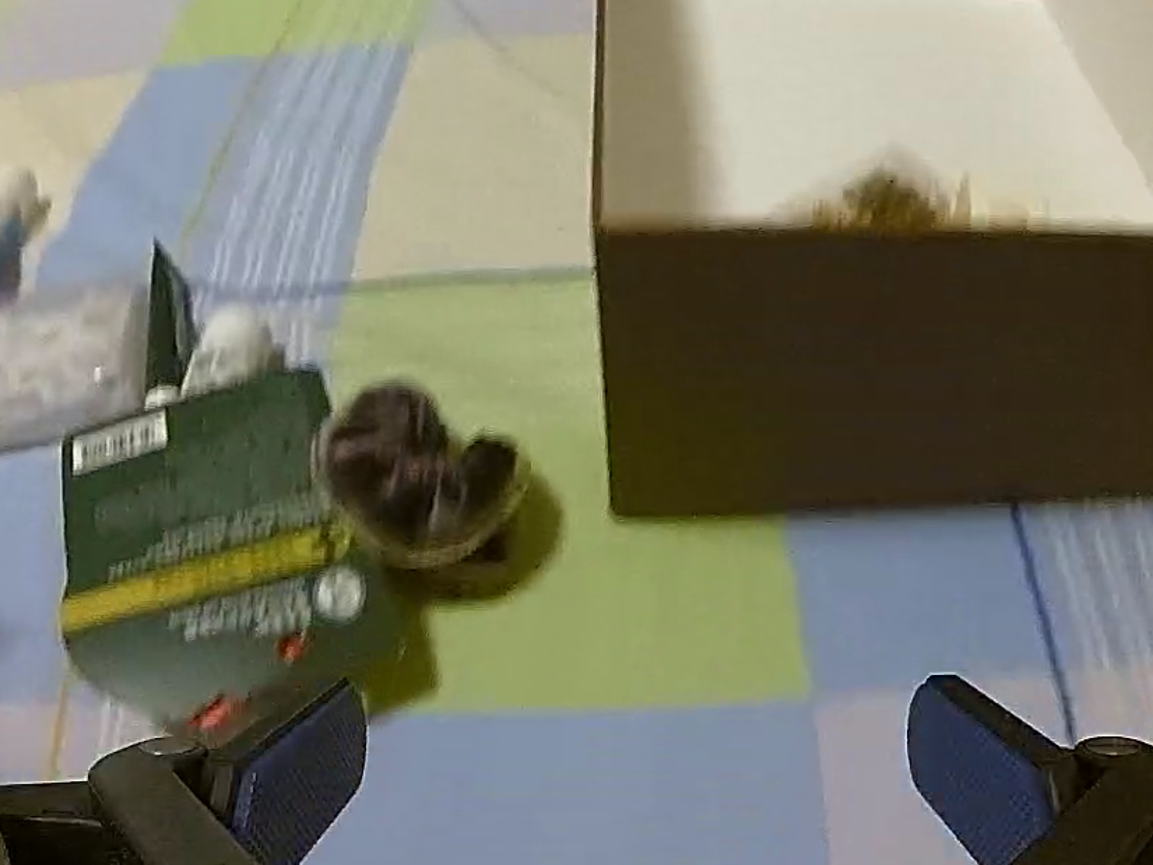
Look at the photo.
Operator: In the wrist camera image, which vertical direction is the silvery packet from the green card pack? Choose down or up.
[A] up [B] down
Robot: [A] up
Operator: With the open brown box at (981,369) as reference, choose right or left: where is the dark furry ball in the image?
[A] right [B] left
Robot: [B] left
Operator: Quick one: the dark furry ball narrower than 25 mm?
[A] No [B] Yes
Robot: [A] No
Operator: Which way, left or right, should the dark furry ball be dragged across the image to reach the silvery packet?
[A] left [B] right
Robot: [A] left
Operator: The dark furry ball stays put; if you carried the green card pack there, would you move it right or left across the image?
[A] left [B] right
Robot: [B] right
